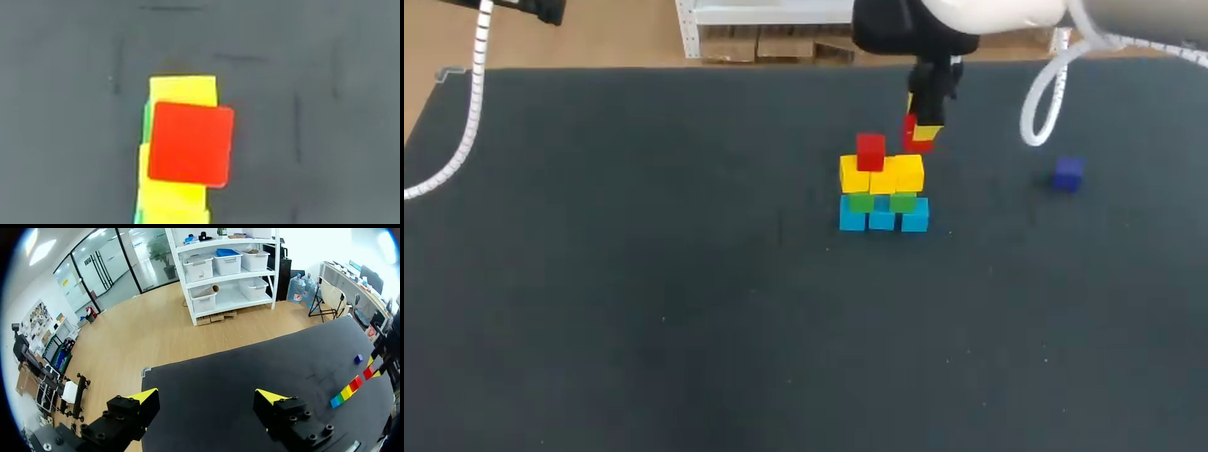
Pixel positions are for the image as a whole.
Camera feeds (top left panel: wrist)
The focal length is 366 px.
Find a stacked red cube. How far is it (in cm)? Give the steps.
Position in the image: (190, 140)
Edge pixels: (150, 141), (231, 147)
Span in the image = sqrt((231 - 150)**2 + (147 - 141)**2) = 81 px
True span ~ 2.9 cm
Depth = focal length * true span / span in the image = 366 * 2.9 / 81 = 13.1 cm
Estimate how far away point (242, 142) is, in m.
0.253
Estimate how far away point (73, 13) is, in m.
0.254
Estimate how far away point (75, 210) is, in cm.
24.6
